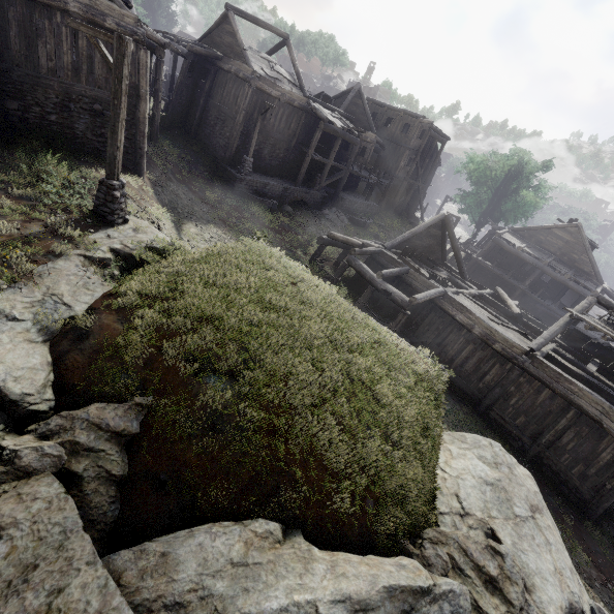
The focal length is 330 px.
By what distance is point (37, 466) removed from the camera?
4679mm

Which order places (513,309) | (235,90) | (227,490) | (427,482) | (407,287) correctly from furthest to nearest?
1. (235,90)
2. (513,309)
3. (407,287)
4. (427,482)
5. (227,490)

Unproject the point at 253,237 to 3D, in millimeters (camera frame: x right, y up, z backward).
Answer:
(-2020, 2662, -12505)

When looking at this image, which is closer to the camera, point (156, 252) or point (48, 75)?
point (156, 252)

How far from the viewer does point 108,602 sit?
3.80 metres

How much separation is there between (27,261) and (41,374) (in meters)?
3.11

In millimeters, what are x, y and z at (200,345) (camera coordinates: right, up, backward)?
(-2206, -791, -6825)

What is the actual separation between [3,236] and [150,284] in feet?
11.5

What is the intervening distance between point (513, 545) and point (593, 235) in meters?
75.5

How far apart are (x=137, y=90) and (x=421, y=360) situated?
15.3 metres

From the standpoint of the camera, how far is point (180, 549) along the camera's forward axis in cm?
461

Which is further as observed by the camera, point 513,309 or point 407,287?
point 513,309

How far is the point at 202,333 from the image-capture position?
23.3ft

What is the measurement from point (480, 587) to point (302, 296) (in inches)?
288

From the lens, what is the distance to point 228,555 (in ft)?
15.5

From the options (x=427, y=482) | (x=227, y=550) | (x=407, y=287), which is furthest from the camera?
(x=407, y=287)

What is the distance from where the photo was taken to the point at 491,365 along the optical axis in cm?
1529

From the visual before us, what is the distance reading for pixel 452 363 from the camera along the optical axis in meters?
16.5

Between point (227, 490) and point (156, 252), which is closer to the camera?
point (227, 490)

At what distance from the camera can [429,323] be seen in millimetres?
17252

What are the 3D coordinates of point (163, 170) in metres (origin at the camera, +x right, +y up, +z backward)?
(-7.67, 7.36, -17.59)

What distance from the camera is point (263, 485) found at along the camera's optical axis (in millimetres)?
5751

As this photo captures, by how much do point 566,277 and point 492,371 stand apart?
18041mm
